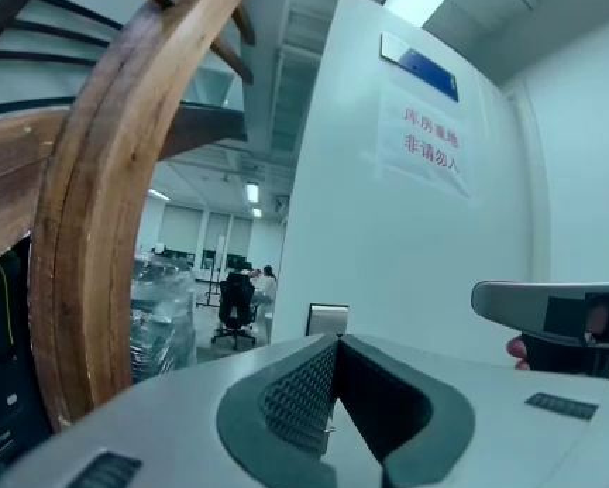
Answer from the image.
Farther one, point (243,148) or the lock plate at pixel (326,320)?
point (243,148)
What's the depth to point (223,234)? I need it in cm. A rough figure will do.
328
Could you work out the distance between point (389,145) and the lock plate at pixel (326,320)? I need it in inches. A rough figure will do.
14
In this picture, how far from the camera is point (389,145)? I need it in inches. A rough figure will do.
15
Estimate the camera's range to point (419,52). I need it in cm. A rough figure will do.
42
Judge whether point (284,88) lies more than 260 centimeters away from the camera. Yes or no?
no
